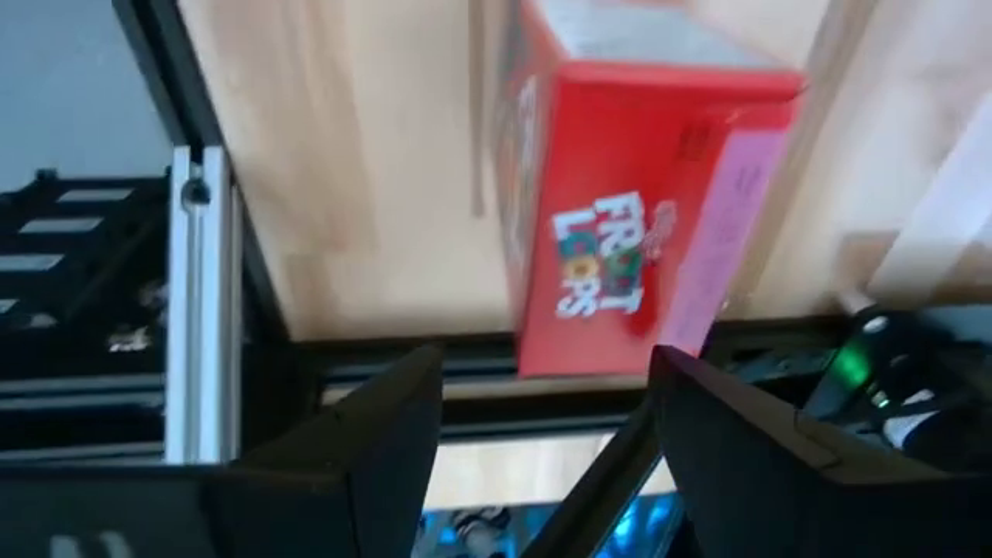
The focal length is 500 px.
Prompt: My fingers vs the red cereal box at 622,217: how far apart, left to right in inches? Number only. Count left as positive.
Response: -0.5

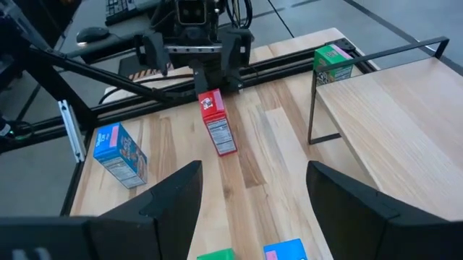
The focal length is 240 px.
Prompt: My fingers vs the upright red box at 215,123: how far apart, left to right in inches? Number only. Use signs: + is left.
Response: 1.8

